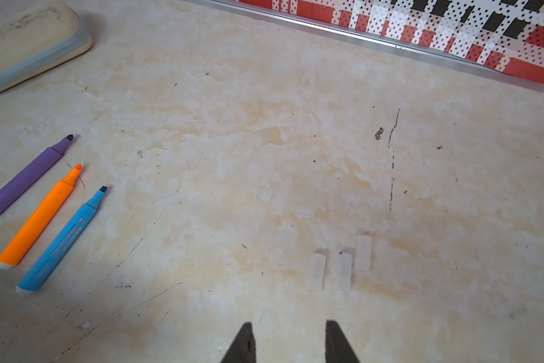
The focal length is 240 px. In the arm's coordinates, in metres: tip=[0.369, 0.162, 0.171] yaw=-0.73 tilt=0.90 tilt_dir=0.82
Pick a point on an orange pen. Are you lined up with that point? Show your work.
Orange pen: at (14, 252)
Where the gripper would land if lowered straight down: (286, 329)
Offset right in the picture ≈ -0.288 m
Offset up in the picture ≈ 0.067 m
Picture right, in the arm's axes = (cos(yaw), sin(yaw)) = (cos(-0.73), sin(-0.73)) = (0.745, -0.667)
Picture up, in the arm's axes = (-sin(yaw), cos(yaw)) = (0.667, 0.745)
Move = offset right × picture right + offset up × picture up = -0.288 × (0.745, -0.667) + 0.067 × (0.667, 0.745) = (-0.170, 0.242) m
New position = tip + move = (0.369, 0.162) + (-0.170, 0.242) = (0.199, 0.404) m
Length of the move = √((-0.170)² + 0.242²) = 0.296 m
Lined up (within 0.02 m)? 0.296 ≥ 0.02, so no
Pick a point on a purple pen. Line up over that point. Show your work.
Purple pen: at (37, 167)
Where the gripper would land if lowered straight down: (286, 329)
Offset right in the picture ≈ -0.302 m
Offset up in the picture ≈ 0.162 m
Picture right, in the arm's axes = (cos(yaw), sin(yaw)) = (cos(-0.73), sin(-0.73)) = (0.745, -0.667)
Picture up, in the arm's axes = (-sin(yaw), cos(yaw)) = (0.667, 0.745)
Move = offset right × picture right + offset up × picture up = -0.302 × (0.745, -0.667) + 0.162 × (0.667, 0.745) = (-0.117, 0.322) m
New position = tip + move = (0.369, 0.162) + (-0.117, 0.322) = (0.252, 0.484) m
Length of the move = √((-0.117)² + 0.322²) = 0.343 m
Already lined up (within 0.02 m)? 0.343 ≥ 0.02, so no
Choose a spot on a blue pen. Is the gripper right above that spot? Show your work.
Blue pen: at (35, 277)
Where the gripper would land if lowered straight down: (286, 329)
Offset right in the picture ≈ -0.257 m
Offset up in the picture ≈ 0.044 m
Picture right, in the arm's axes = (cos(yaw), sin(yaw)) = (cos(-0.73), sin(-0.73)) = (0.745, -0.667)
Picture up, in the arm's axes = (-sin(yaw), cos(yaw)) = (0.667, 0.745)
Move = offset right × picture right + offset up × picture up = -0.257 × (0.745, -0.667) + 0.044 × (0.667, 0.745) = (-0.162, 0.204) m
New position = tip + move = (0.369, 0.162) + (-0.162, 0.204) = (0.207, 0.366) m
Length of the move = √((-0.162)² + 0.204²) = 0.260 m
Lined up (within 0.02 m)? 0.260 ≥ 0.02, so no
